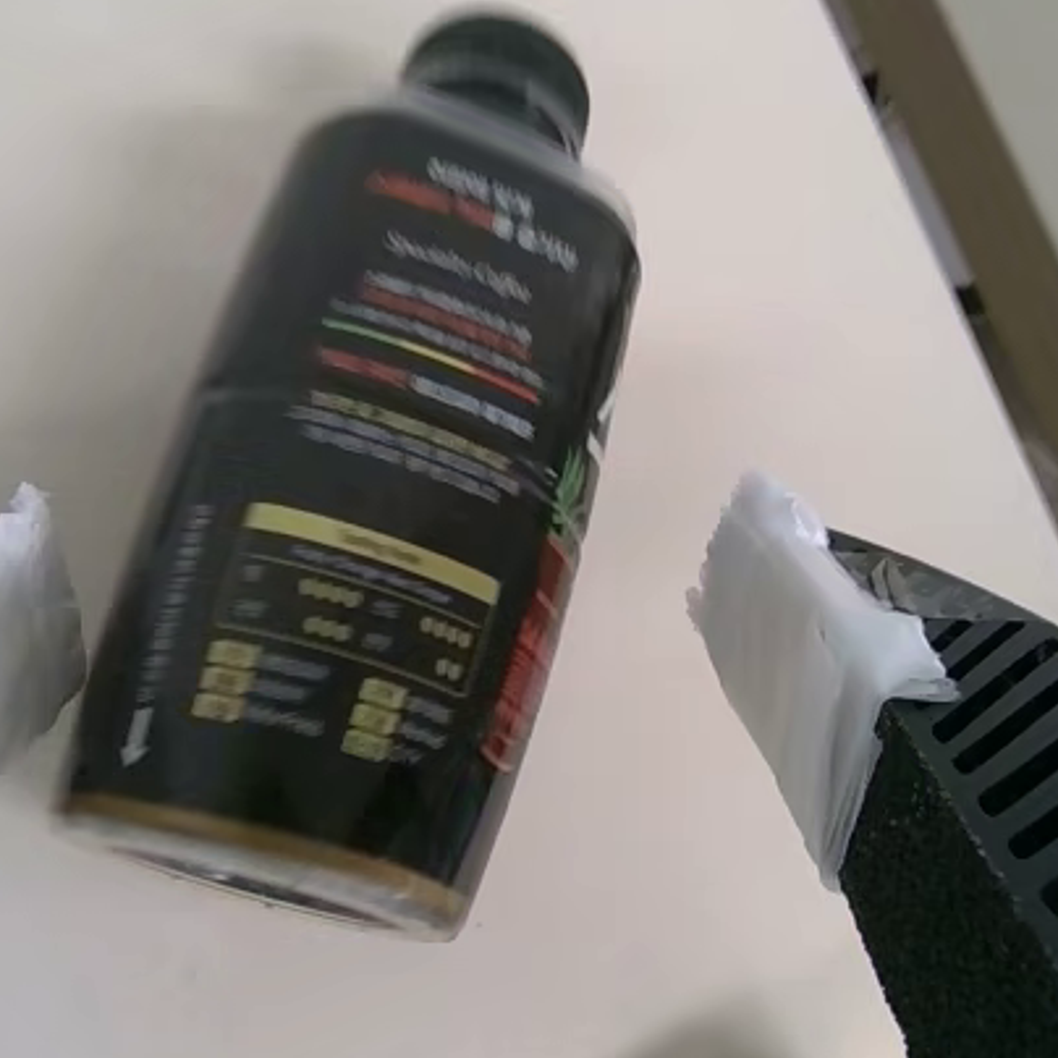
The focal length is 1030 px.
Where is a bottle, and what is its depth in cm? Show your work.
Position in the image: (367, 501)
Endpoints: (194, 396), (586, 518)
Size in pixels = sqrt((586 - 194)**2 + (518 - 396)**2) = 411 px
Physical size ~ 5.5 cm
Depth = focal length * physical size / size in pixels = 1030 * 5.5 / 411 = 13.8 cm
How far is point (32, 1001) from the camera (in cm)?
16.6
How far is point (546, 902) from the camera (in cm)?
20.3
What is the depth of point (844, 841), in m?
0.09
